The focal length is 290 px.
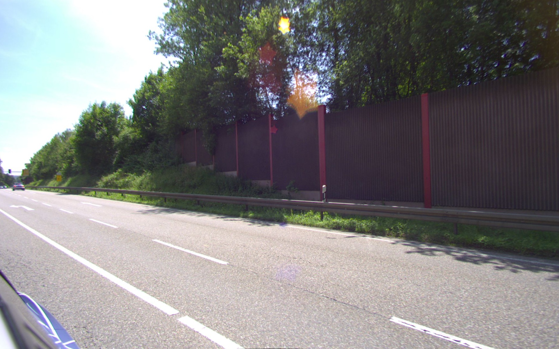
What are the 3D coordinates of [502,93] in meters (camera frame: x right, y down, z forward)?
(6.21, -2.13, 7.94)

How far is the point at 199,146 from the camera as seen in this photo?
79.6ft

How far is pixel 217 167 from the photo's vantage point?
21.0m

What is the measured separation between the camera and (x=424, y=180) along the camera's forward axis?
935 cm

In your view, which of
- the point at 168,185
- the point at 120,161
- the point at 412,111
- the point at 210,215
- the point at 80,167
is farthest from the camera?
the point at 80,167

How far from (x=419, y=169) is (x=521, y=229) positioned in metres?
3.07

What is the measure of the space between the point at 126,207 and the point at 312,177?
35.0 feet

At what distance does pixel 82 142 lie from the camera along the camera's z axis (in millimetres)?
37761

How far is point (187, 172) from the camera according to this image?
23.6 m

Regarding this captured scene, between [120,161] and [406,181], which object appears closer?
[406,181]

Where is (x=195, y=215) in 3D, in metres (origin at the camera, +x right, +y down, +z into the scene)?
(-3.28, 1.71, 12.01)

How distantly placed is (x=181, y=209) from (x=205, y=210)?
2.13 metres

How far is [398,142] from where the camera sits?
9894mm

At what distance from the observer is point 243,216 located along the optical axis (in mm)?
11805

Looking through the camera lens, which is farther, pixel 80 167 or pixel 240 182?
pixel 80 167

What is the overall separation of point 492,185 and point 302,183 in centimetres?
701

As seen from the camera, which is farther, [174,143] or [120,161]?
[120,161]

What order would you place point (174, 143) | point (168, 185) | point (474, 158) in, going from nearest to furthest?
point (474, 158) → point (168, 185) → point (174, 143)

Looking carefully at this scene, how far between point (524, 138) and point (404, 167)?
3135 mm

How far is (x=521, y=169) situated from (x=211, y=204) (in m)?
13.2

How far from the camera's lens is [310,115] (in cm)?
1261

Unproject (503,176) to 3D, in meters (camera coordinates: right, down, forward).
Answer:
(6.23, 0.08, 7.94)

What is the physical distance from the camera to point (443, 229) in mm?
7558
